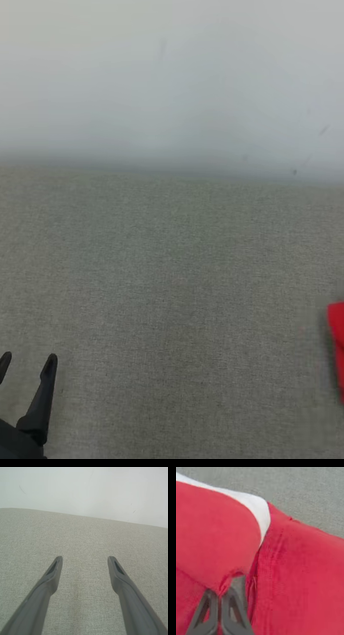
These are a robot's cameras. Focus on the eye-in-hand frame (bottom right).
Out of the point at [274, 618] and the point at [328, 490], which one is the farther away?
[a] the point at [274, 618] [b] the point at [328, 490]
b
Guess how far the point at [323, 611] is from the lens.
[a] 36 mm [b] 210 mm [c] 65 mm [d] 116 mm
b
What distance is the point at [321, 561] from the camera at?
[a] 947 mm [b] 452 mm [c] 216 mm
c
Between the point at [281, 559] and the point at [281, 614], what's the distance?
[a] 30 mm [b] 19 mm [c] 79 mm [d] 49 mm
d
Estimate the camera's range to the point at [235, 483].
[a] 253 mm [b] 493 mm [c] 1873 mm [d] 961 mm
a
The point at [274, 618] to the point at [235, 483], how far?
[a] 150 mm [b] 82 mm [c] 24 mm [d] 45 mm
a
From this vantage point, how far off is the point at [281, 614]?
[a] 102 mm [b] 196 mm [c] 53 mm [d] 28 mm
b
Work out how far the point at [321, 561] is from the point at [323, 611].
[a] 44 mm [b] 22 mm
a
